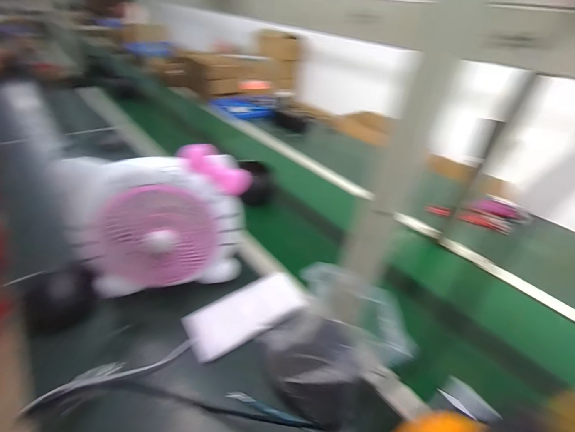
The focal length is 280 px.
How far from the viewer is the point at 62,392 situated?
0.392 metres

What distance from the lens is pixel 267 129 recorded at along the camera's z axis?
143.5cm

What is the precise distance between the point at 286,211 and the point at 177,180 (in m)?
0.458

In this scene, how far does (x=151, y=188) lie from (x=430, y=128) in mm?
1069

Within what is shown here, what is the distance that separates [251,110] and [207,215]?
1.151 m

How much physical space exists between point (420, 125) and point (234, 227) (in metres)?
0.963

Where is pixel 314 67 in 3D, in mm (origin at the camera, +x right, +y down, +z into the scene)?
(134, -742, 1401)

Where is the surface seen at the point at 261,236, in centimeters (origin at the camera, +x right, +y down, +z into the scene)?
(-7.7, 6.0, 81.5)

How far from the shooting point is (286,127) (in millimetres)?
1459

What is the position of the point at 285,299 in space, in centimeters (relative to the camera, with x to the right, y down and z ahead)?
(-0.4, 16.1, 54.3)

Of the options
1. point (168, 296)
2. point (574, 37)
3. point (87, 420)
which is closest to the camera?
point (574, 37)

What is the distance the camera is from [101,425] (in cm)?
38.3

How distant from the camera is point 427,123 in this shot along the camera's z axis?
1.116 meters

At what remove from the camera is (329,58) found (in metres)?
1.369

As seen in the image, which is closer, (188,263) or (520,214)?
(188,263)

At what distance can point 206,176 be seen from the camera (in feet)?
1.519

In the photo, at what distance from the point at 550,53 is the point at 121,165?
0.535 m

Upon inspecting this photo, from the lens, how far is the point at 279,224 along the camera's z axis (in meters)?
0.855

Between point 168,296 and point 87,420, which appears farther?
point 168,296

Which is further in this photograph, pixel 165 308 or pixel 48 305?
pixel 165 308

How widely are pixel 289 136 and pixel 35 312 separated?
4.024ft

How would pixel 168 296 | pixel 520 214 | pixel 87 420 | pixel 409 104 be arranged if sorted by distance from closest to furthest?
1. pixel 87 420
2. pixel 168 296
3. pixel 520 214
4. pixel 409 104

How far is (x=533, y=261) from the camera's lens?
94.8 centimetres
